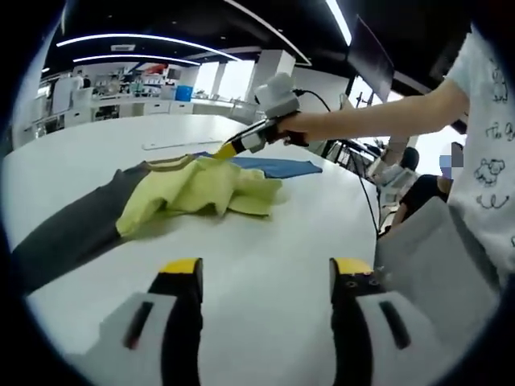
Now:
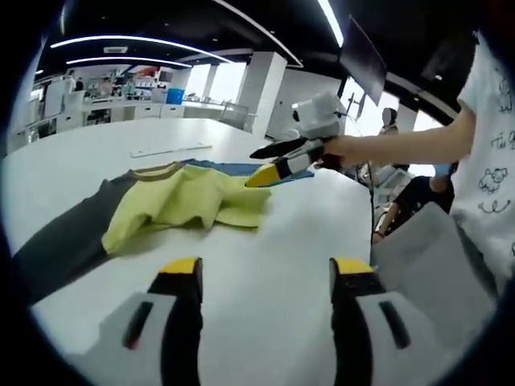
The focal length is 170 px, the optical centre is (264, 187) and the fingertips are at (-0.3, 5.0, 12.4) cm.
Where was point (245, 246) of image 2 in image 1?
[256, 234]
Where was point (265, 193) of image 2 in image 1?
[275, 184]
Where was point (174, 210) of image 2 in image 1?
[188, 198]
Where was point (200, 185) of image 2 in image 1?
[213, 175]
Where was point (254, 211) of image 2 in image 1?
[265, 200]
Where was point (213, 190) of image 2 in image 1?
[225, 181]
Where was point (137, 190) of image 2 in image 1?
[150, 180]
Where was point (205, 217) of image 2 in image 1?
[218, 204]
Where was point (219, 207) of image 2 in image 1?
[231, 195]
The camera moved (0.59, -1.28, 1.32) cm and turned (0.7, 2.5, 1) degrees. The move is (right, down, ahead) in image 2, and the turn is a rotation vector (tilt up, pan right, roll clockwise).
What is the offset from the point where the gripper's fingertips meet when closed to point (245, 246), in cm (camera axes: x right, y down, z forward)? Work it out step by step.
In image 1: (256, 234)
Lens distortion: too large to triangulate
Estimated depth ≈ 22.9 cm
Right of the camera ≈ -2.6 cm
Down from the camera ≈ 8.3 cm
From the fingertips = (right, down, depth) − fingertips = (-2.6, 8.3, 22.9) − (-0.3, 5.0, 12.4) = (-2.3, 3.3, 10.5) cm
Between the fingers? no
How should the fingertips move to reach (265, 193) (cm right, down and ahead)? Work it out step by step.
In image 1: (275, 184)
Lens distortion: small
Corrected for the turn = (275, 184) rotated by (-0.7, -2.5, -1) degrees = (268, 186)
Disparity in y = 186 − 193 = -7 px, too small to triangulate
Estimated depth ≈ 30.4 cm
Right of the camera = (x − centre x) × depth / focal length = (265 − 264) × 30.4 / 170 = 0.2 cm
Down from the camera = (y − centre y) × depth / focal length = (193 − 187) × 30.4 / 170 = 1.1 cm
From the fingertips = (right, down, depth) − fingertips = (0.2, 1.1, 30.4) − (-0.3, 5.0, 12.4) = (0.5, -3.9, 18.0) cm
Between the fingers? no
